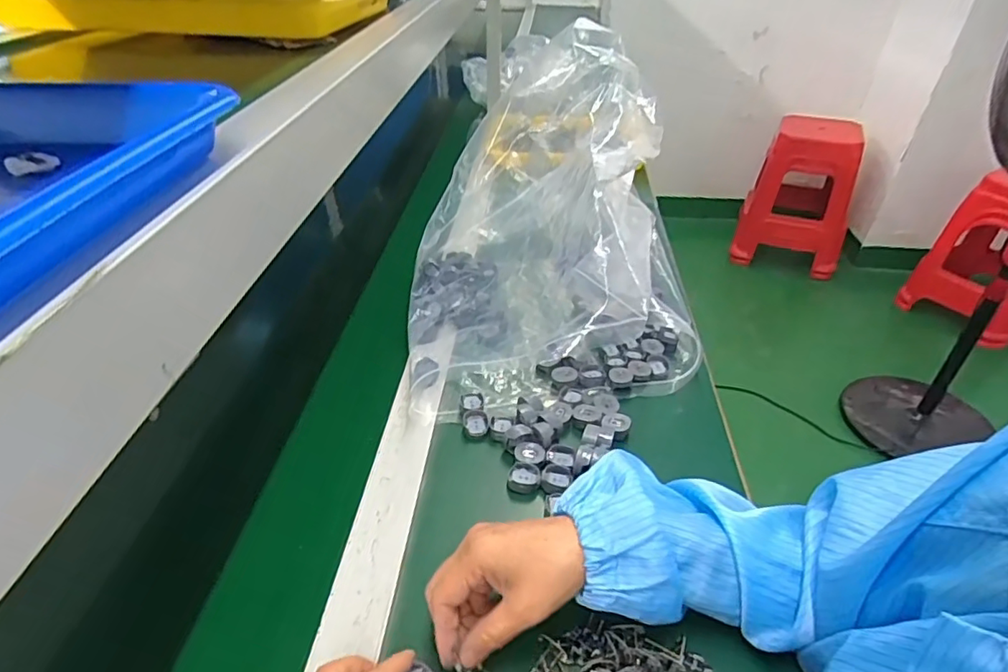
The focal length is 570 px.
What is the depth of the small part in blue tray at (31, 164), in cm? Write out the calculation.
Edges: (4, 167), (60, 159)
True size ≈ 2.6 cm
Size in pixels = √((60 - 4)² + (167 - 159)²) = 57 px
Distance from the camera = focal length × true size / size in pixels = 570 × 2.6 / 57 = 26.0 cm
